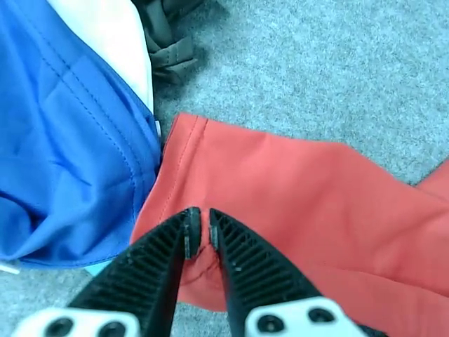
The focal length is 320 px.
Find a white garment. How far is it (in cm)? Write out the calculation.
Location: (108, 24)
Opposite edges: (100, 56), (139, 18)
Apparent size = sqrt((139 - 100)^2 + (56 - 18)^2) = 54 px
Actual size: about 3.1 cm
Distance = focal length * actual size / apparent size = 320 * 3.1 / 54 = 18.4 cm
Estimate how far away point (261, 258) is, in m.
0.100
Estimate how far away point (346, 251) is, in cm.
19.7
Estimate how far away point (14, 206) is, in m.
0.168
